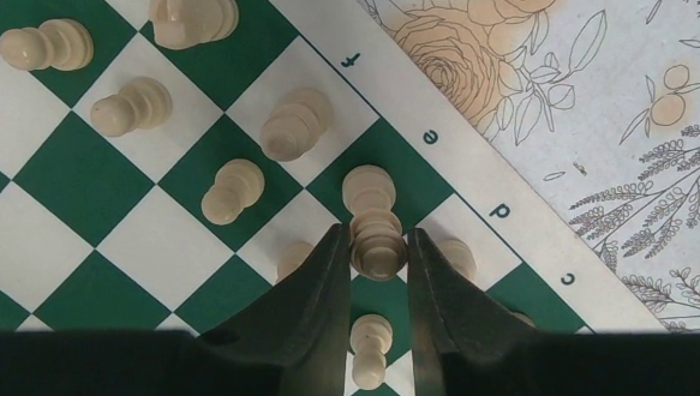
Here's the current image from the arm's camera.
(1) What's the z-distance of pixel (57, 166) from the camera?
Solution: 18.7 cm, roughly.
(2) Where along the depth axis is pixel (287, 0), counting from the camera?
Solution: Maybe 16.0 cm.
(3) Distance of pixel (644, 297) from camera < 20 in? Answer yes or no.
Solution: Yes.
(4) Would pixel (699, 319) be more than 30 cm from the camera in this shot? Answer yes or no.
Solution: No.
